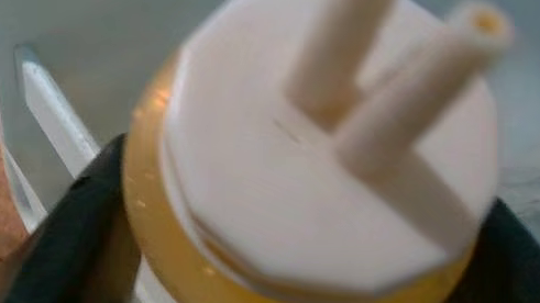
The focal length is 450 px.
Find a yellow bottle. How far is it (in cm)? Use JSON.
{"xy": [246, 111], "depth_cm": 6.0}
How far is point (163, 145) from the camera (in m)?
0.061
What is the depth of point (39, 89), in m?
0.142
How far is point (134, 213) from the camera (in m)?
0.067
